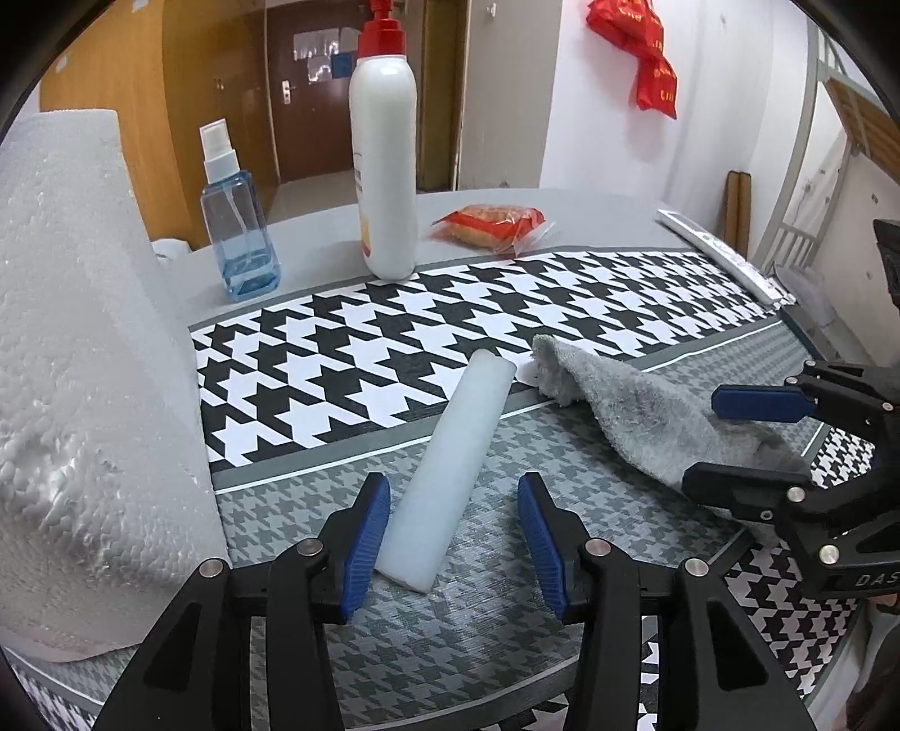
To get the white translucent foam bar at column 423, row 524 onto the blue spray bottle, is the required image direction down or up?
Up.
In camera depth, does carrying the white translucent foam bar to the blue spray bottle take it farther from the lens or closer to the lens?
Farther.
Which way, left or right, should the blue spray bottle be dragged across the image to reach the white translucent foam bar?
Right.
Hey, can you tell me if the white translucent foam bar is narrower than 0.045 m?
Yes.
